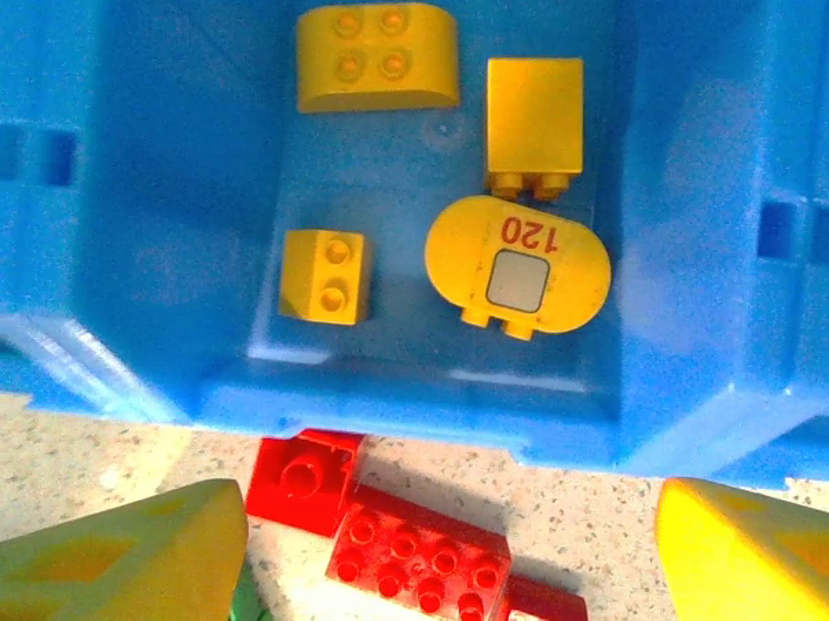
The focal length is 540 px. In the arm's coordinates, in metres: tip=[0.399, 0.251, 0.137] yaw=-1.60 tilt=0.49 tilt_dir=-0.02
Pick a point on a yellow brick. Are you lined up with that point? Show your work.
Yellow brick: pixel (327, 264)
Spot straight below the gripper: (450, 430)
Gap right in the picture ≈ -0.042 m
Gap up in the picture ≈ 0.053 m
Picture right, in the arm's axes = (cos(yaw), sin(yaw)) = (cos(-1.60), sin(-1.60)) = (-0.029, -1.000)
Picture up, in the arm's axes = (-sin(yaw), cos(yaw)) = (1.000, -0.029)
Move = gap right * picture right + gap up * picture up = -0.042 * (-0.029, -1.000) + 0.053 * (1.000, -0.029) = (0.054, 0.040) m
New position = tip + move = (0.399, 0.251) + (0.054, 0.040) = (0.453, 0.291) m
Length of the move = sqrt(0.054^2 + 0.040^2) = 0.067 m
Lined up (within 0.02 m)? 0.067 >= 0.02, so no
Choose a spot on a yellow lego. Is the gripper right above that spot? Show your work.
Yellow lego: pixel (365, 55)
Spot straight below the gripper: (450, 430)
Gap right in the picture ≈ -0.030 m
Gap up in the picture ≈ 0.128 m
Picture right, in the arm's axes = (cos(yaw), sin(yaw)) = (cos(-1.60), sin(-1.60)) = (-0.029, -1.000)
Picture up, in the arm's axes = (-sin(yaw), cos(yaw)) = (1.000, -0.029)
Move = gap right * picture right + gap up * picture up = -0.030 * (-0.029, -1.000) + 0.128 * (1.000, -0.029) = (0.129, 0.026) m
New position = tip + move = (0.399, 0.251) + (0.129, 0.026) = (0.528, 0.277) m
Length of the move = sqrt(0.129^2 + 0.026^2) = 0.132 m
Lined up (within 0.02 m)? 0.132 >= 0.02, so no
